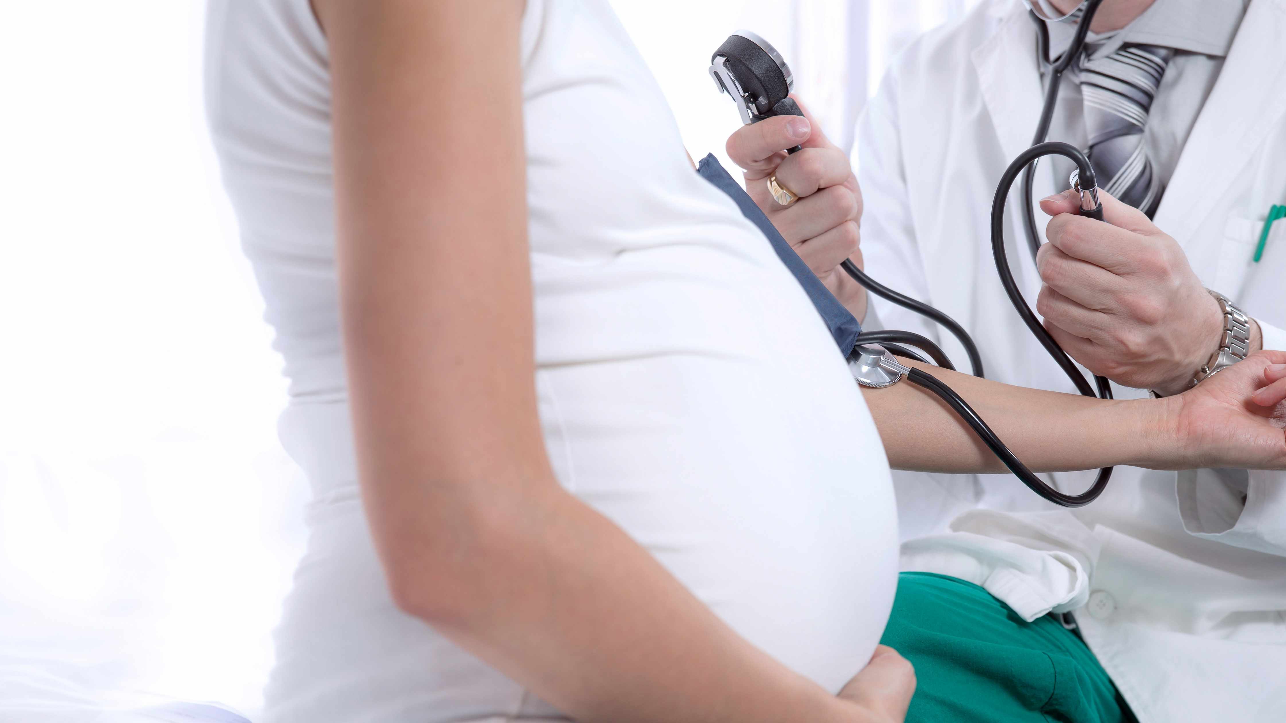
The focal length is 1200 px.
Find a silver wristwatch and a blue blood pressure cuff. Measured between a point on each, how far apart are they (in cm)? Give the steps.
Silver wristwatch: pixel (1227, 342), depth ≈ 90.9 cm
Blue blood pressure cuff: pixel (787, 257), depth ≈ 73.4 cm
Gap across the image ≈ 33.6 cm
Depth gap = 90.9 - 73.4 = 17.5 cm
Distance = √(gap across the image² + depth gap²) = √(33.6² + 17.5²) = 37.9 cm
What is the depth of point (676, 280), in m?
0.564
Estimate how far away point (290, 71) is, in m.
0.515
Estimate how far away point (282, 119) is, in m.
0.525
